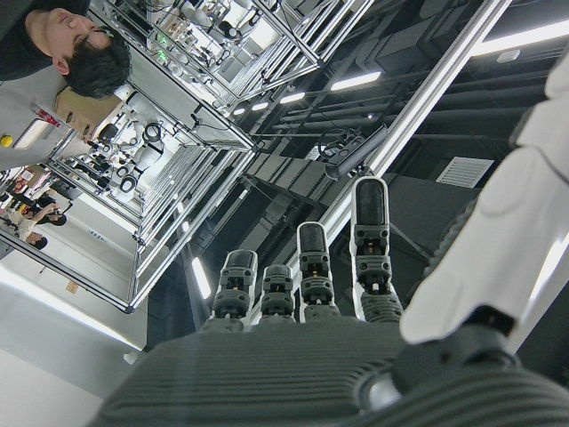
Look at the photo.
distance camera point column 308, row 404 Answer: Around 87 mm.
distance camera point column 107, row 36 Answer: Around 1047 mm.
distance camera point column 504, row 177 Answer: Around 90 mm.
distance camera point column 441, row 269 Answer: Around 93 mm.
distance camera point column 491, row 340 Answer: Around 81 mm.
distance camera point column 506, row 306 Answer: Around 85 mm.
